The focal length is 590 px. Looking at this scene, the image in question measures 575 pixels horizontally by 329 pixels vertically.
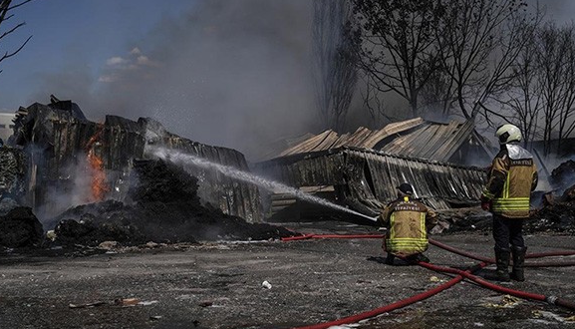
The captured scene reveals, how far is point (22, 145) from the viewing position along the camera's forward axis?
1263cm

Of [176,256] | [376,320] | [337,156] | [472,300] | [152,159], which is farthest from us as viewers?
[337,156]

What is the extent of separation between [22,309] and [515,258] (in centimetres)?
473

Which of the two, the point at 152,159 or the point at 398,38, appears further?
the point at 398,38

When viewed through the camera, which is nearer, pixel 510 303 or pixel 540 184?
pixel 510 303

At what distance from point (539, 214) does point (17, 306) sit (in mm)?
13090

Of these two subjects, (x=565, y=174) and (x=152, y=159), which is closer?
(x=152, y=159)

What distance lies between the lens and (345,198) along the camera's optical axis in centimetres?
1692

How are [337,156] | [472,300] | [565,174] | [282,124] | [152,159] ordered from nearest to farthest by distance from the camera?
[472,300] → [152,159] → [337,156] → [565,174] → [282,124]

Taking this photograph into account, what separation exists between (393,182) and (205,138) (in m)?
11.1

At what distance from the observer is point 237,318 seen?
437cm

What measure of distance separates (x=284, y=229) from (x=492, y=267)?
17.1 feet

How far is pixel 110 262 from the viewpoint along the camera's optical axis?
762cm

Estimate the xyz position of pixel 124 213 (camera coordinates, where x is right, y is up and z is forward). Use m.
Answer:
(-2.95, -0.89, 10.66)

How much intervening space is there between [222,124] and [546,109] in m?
16.5

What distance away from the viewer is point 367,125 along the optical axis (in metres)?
34.4

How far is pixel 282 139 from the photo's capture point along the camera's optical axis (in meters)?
25.5

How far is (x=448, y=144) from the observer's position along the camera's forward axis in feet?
72.3

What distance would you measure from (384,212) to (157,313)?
3.71 meters

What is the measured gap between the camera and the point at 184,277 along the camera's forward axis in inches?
247

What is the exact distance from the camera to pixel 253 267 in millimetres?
7156

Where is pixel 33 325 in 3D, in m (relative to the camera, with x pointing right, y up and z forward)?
(-1.76, -1.11, 4.08)

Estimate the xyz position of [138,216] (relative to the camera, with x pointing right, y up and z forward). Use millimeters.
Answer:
(-2729, -955, 10789)
